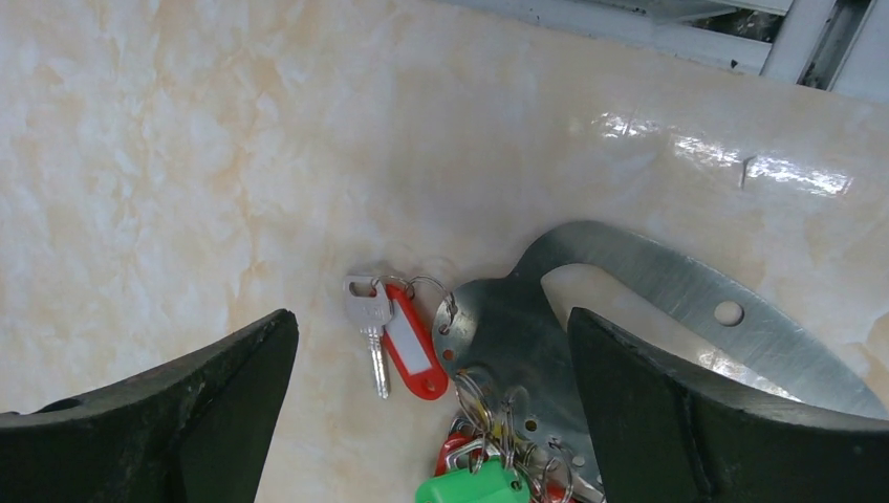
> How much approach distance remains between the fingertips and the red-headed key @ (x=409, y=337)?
Something like 1.0 cm.
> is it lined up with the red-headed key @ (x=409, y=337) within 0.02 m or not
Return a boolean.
False
